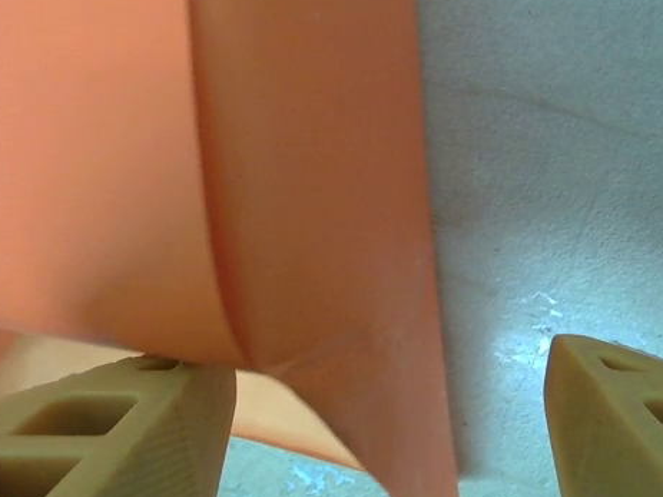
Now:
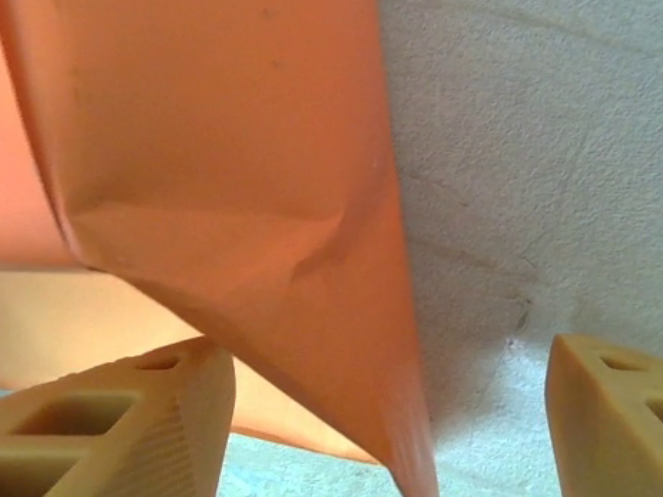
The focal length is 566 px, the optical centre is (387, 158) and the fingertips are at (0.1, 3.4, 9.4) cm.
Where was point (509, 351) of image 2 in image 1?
[531, 370]
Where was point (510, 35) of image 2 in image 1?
[535, 118]
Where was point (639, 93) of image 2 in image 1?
[637, 168]
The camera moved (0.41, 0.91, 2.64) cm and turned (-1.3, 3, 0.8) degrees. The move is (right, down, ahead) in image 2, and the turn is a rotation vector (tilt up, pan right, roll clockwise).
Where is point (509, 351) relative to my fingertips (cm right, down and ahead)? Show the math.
Same point in image 1: (531, 370)
Lens distortion: small
Corrected for the turn = (531, 370) rotated by (1.3, -3, -0.8) degrees = (502, 351)
Disparity in x = 502 - 509 = -7 px, too small to triangulate
Estimated depth: about 10.6 cm
Right of the camera = (x - centre x) * depth / focal length = (509 - 387) * 10.6 / 566 = 2.3 cm
Down from the camera = (y - centre y) * depth / focal length = (351 - 158) * 10.6 / 566 = 3.6 cm
From the fingertips = (right, down, depth) - fingertips = (2.3, 3.6, 10.6) - (0.1, 3.4, 9.4) = (2.2, 0.2, 1.2) cm
Between the fingers? maybe
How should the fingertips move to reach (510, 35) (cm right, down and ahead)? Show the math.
Same point in image 1: (535, 118)
Lens distortion: small
Corrected for the turn = (535, 118) rotated by (1.3, -3, -0.8) degrees = (503, 104)
Disparity in y = 104 - 35 = 69 px
Pixels from centre = 104 - 158 = -54 px
Depth = (focal length * move down - pixels from centre * move ahead) / disparity = (566 * 0.91 - (-54) * 2.64) / 69 = (515.06 - (-142.56)) / 69 = 657.62 / 69 = 9.5 cm
Right of the camera = (x - centre x) * depth / focal length = (510 - 387) * 9.5 / 566 = 2.1 cm
Down from the camera = (y - centre y) * depth / focal length = (35 - 158) * 9.5 / 566 = -2.1 cm
From the fingertips = (right, down, depth) - fingertips = (2.1, -2.1, 9.5) - (0.1, 3.4, 9.4) = (2.0, -5.5, 0.1) cm
Between the fingers? no
